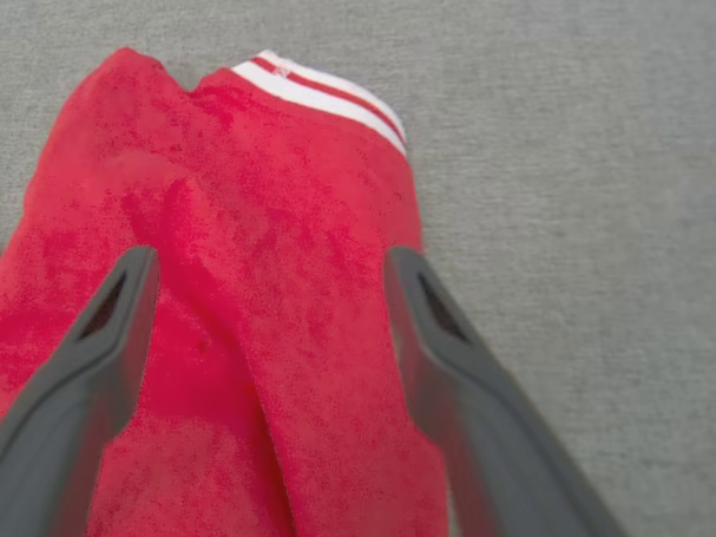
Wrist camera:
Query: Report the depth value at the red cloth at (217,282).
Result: about 15.9 centimetres
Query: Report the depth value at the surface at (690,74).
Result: about 22.2 centimetres
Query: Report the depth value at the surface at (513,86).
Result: about 21.9 centimetres
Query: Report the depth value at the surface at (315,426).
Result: about 15.3 centimetres
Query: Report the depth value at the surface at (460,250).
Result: about 19.5 centimetres
